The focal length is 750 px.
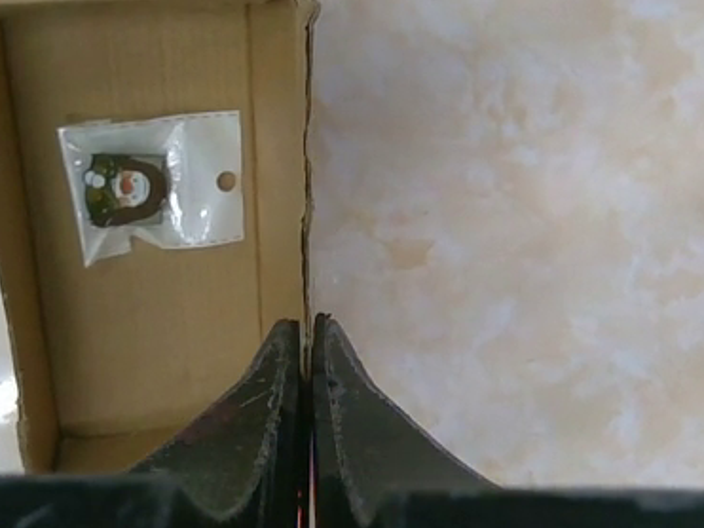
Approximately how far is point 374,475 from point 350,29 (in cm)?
24.7

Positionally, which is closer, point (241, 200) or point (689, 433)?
point (241, 200)

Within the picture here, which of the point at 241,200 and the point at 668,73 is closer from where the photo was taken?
the point at 241,200

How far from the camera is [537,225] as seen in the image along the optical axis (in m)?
0.332

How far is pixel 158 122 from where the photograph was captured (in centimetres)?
27.7

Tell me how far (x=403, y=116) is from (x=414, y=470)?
243 mm

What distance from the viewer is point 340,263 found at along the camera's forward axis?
1.040 feet

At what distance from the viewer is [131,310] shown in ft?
0.985

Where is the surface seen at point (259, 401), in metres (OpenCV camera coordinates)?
(-0.013, 0.019, 0.102)

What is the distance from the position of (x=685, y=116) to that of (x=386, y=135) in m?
0.139

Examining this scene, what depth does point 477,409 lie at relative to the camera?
0.346 metres

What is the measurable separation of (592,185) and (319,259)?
0.127 meters

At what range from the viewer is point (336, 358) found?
4.79 inches

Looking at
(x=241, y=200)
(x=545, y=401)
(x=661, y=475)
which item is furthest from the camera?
(x=661, y=475)

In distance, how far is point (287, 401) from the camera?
10.3cm

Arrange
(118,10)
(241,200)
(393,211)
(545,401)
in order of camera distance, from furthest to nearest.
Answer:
1. (545,401)
2. (393,211)
3. (241,200)
4. (118,10)

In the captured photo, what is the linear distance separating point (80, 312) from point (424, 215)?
14.7 centimetres

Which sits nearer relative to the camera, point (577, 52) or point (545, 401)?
point (577, 52)

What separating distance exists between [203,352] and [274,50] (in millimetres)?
126

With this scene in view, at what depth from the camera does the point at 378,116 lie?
1.005 feet

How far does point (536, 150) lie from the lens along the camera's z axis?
1.063 ft

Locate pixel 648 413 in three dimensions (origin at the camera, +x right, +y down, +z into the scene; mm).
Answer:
(143, 72, 366)

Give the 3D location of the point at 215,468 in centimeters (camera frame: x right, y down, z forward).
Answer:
(-1.5, 2.2, 8.0)
